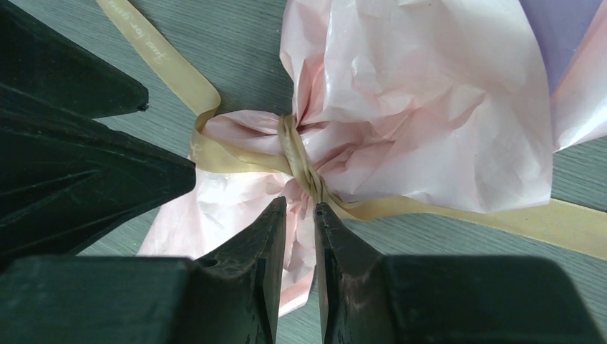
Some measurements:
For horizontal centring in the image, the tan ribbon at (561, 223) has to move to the left.
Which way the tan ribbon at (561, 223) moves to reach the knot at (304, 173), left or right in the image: left.
